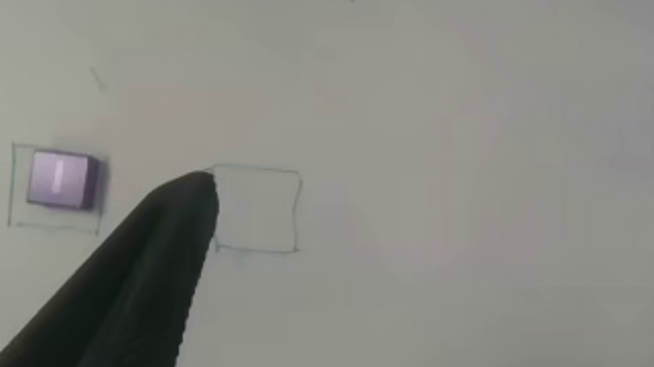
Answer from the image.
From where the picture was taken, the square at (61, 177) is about 353 millimeters away.
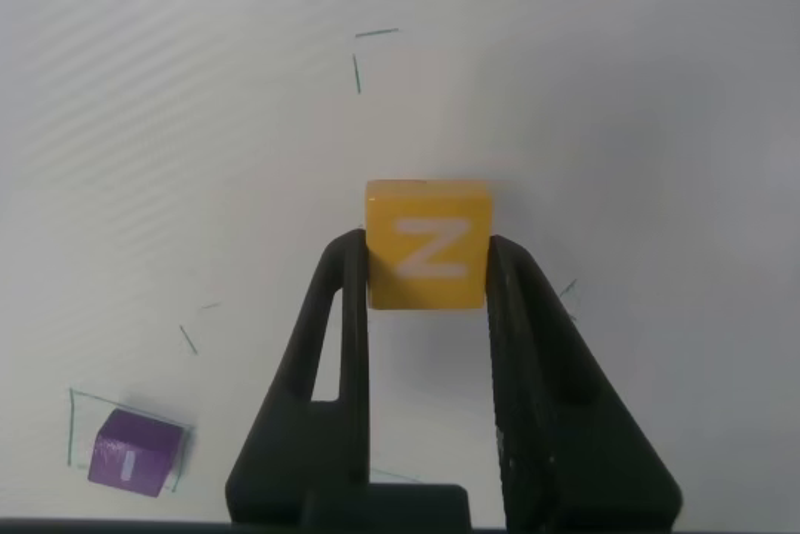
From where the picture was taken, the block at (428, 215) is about 117 millimeters away.
